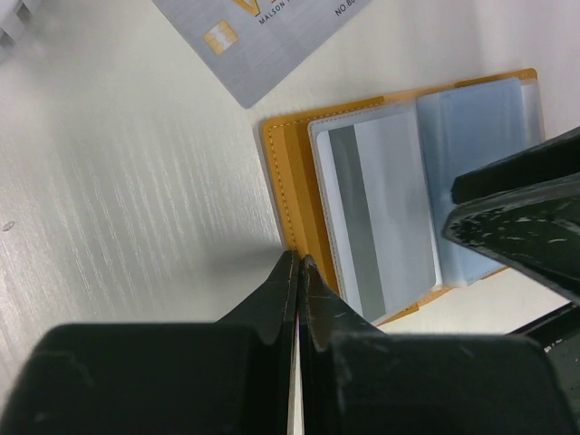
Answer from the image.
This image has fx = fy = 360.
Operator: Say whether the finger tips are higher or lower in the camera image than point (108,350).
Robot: Higher.
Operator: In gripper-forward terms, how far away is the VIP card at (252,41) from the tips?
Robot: 5.9 cm.
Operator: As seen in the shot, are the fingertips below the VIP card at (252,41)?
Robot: Yes.
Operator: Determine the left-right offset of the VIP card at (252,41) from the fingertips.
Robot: 1.8 cm left.
